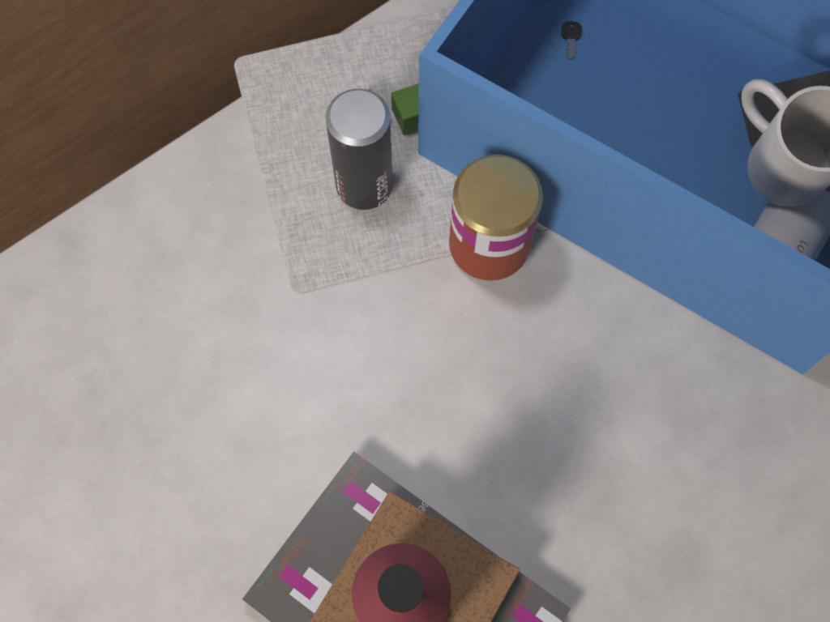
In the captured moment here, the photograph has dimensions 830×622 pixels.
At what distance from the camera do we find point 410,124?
1.02 meters

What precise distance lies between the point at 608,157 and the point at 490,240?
0.12 meters

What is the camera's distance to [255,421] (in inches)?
37.32

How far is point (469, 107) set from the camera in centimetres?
89.6

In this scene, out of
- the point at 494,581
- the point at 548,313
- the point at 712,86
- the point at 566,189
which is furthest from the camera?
the point at 712,86

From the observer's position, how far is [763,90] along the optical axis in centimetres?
88.4

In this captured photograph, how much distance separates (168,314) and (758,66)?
0.61 metres

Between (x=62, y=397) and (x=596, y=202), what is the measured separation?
489mm

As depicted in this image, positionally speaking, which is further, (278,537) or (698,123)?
(698,123)

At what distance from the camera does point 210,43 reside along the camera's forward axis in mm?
1592

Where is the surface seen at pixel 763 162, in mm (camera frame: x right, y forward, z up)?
(289, 906, 123)

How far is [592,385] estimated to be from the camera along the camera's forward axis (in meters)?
0.96

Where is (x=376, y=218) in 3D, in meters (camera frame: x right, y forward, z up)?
(-0.035, 1.009, 0.086)

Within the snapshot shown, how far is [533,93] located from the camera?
104.9 centimetres

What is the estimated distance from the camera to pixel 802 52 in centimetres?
106.0

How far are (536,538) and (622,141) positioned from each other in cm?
38.1

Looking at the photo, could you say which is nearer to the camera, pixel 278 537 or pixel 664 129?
pixel 278 537
